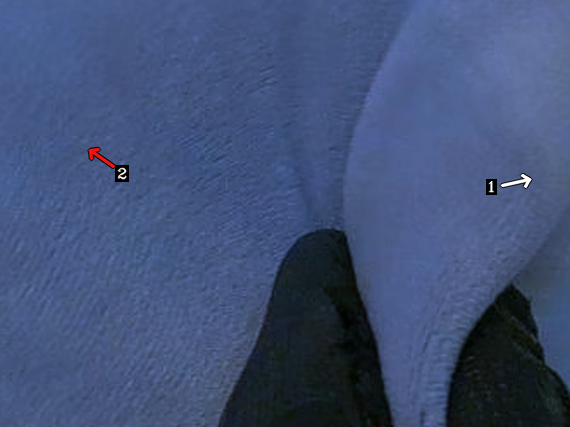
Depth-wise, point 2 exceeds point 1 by 2 centimeters.
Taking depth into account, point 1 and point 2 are 6 centimeters apart.
